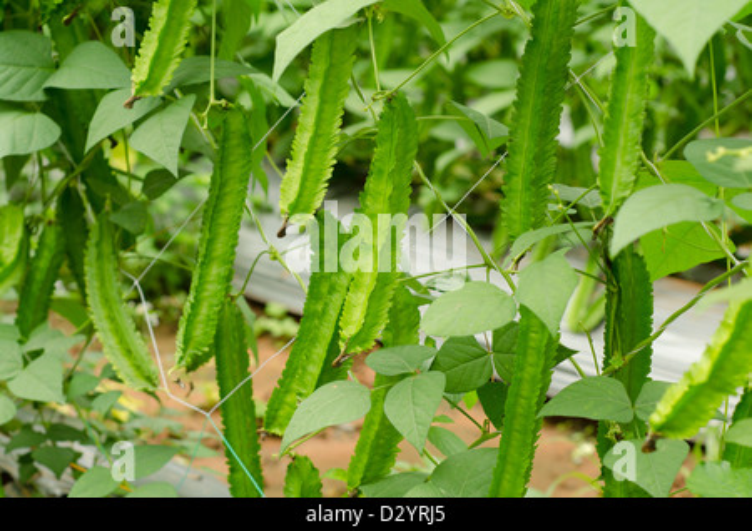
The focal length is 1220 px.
whats closer to the camera the spot at (234, 406) or the heart-shaped leaf at (468, 311)
The heart-shaped leaf at (468, 311) is closest.
Depth reading at the spot at (234, 379)?
I'd say 105.1 cm.
Say the depth of the spot at (629, 157).
It's about 82.4 cm away.
Camera distance of the spot at (34, 281)?
I'd estimate 121.6 cm.
The spot at (629, 157) from the heart-shaped leaf at (468, 311), distance?
approx 15.1 cm
Measure the straight-line distance from the spot at (234, 406) to the spot at (34, 281).
Best guess: 29.6 cm.
